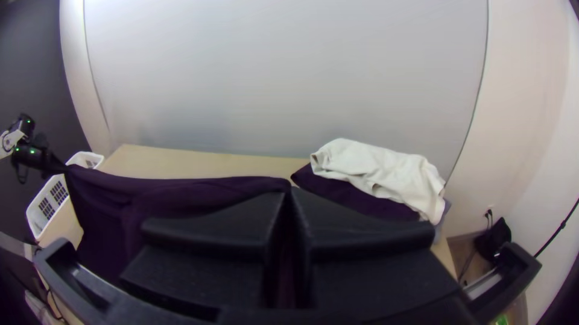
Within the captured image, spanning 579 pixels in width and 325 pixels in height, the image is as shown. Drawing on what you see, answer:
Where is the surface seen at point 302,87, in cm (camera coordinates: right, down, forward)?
(3.9, -16.2, 65.1)

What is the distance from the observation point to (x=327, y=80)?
2.057ft

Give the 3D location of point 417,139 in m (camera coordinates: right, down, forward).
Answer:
(0.475, 0.005, 0.669)

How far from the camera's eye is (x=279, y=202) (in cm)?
7.3

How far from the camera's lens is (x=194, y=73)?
67.7 cm

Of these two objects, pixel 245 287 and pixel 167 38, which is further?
pixel 167 38

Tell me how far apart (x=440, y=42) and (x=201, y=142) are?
98.4cm

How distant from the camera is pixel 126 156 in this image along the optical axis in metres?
0.674

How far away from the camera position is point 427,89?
0.574 meters

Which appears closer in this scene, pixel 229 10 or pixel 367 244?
pixel 367 244

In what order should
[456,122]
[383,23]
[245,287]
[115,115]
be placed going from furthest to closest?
[115,115], [456,122], [383,23], [245,287]

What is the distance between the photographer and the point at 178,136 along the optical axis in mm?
834

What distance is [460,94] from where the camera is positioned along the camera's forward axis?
550mm

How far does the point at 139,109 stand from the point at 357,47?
0.972 metres

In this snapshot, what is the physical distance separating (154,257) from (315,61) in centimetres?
63.5

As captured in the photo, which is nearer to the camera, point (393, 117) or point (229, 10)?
point (229, 10)

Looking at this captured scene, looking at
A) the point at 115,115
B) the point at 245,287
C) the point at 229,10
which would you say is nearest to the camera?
the point at 245,287

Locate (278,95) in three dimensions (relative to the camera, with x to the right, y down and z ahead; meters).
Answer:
(-0.039, -0.139, 0.678)

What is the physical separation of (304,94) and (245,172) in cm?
30.8

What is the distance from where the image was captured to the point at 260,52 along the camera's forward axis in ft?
2.005

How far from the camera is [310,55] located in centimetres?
59.4

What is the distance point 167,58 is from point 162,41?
0.074 meters

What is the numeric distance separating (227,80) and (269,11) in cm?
27.9
